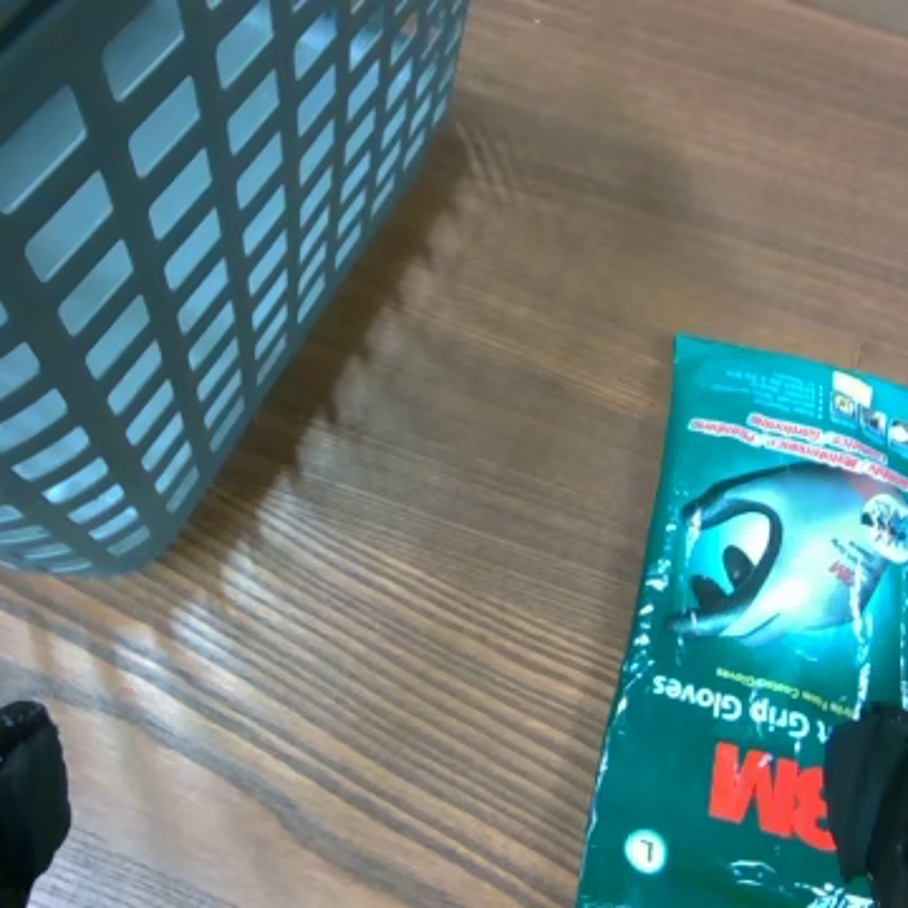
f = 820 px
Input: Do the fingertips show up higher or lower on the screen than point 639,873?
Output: higher
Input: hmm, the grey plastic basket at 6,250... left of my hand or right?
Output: left
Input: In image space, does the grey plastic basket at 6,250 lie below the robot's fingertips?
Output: no
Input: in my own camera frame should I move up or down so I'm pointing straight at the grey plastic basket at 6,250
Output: up
